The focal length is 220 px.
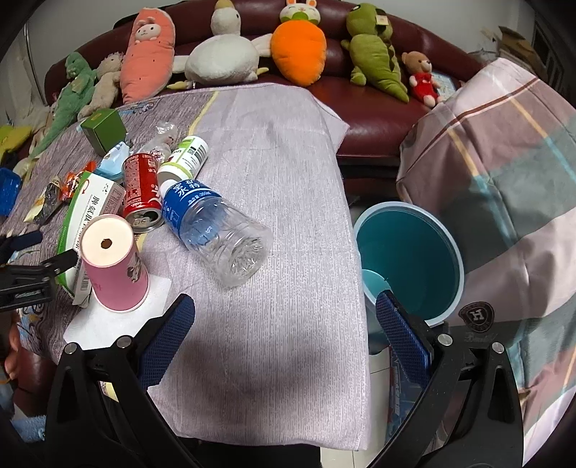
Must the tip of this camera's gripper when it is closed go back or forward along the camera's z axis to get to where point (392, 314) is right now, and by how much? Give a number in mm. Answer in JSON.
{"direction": "back", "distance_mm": 44}

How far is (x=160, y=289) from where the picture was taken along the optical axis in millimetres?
208

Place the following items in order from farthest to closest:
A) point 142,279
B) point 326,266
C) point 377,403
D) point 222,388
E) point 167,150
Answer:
point 377,403 > point 167,150 > point 326,266 > point 142,279 > point 222,388

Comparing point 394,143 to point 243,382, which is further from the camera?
point 394,143

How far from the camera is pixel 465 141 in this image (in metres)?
0.314

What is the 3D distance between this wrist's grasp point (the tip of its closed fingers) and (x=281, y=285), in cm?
9.5

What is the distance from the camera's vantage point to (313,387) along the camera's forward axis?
0.167m

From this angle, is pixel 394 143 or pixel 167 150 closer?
pixel 167 150

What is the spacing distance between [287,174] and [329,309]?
19.6cm

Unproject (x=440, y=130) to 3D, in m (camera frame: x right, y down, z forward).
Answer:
(0.345, -0.227, 0.363)

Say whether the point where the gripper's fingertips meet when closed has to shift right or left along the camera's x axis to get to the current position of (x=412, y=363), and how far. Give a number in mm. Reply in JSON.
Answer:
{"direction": "right", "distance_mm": 47}

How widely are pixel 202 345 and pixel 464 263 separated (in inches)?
17.33

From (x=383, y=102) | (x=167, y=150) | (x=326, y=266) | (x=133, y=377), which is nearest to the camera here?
(x=133, y=377)

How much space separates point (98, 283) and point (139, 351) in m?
0.134

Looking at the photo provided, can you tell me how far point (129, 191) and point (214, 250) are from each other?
0.440ft

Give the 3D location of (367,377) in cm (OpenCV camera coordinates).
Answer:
(8.1, 14.2, 17.3)

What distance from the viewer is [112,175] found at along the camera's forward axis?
262 millimetres

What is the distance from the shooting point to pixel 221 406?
5.89 inches

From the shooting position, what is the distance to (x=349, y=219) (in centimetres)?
27.9

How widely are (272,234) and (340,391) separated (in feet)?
0.607

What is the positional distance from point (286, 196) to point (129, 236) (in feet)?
0.647

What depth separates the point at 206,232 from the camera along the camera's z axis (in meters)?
0.192

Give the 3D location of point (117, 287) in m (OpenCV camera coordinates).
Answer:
(-0.147, 0.048, 0.150)

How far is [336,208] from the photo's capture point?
11.12 inches

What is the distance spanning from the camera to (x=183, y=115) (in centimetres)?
42.2

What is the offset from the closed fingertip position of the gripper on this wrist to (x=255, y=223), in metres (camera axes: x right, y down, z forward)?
(-0.027, -0.044, 0.063)

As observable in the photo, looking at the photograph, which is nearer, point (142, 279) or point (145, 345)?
point (145, 345)
